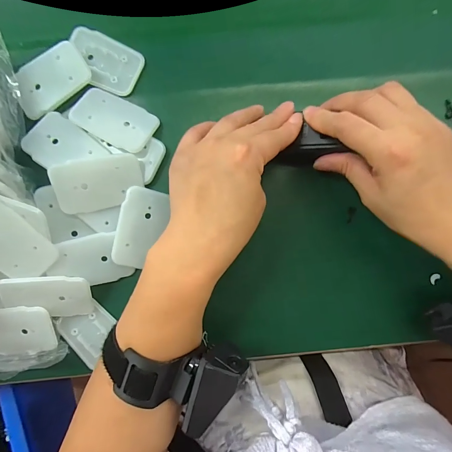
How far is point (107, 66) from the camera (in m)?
0.253
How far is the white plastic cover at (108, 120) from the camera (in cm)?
25.3
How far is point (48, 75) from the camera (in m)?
0.244
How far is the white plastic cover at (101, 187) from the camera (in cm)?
24.7
